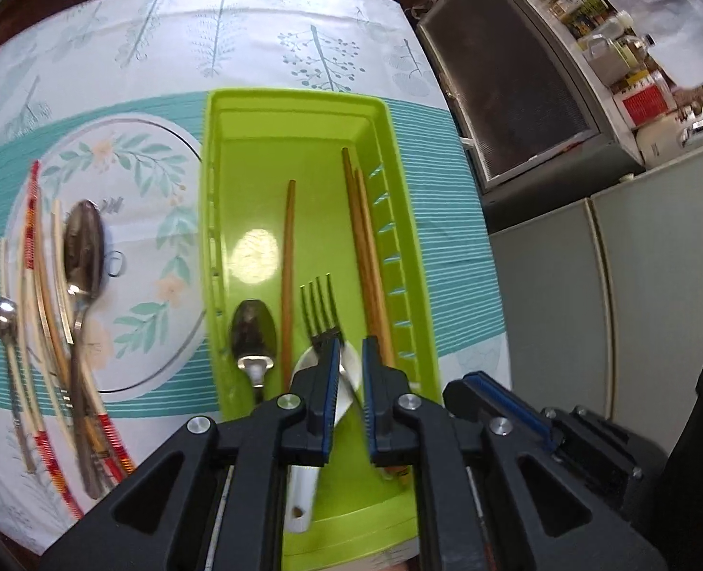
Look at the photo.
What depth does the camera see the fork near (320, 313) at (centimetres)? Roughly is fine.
19 centimetres.
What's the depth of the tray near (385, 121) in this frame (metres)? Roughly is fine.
0.17 metres.
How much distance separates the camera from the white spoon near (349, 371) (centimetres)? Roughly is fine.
18 centimetres.
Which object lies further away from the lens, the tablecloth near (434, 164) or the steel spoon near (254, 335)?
The tablecloth.
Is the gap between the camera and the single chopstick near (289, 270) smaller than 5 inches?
No.
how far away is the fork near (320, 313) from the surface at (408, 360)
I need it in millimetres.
63 millimetres.
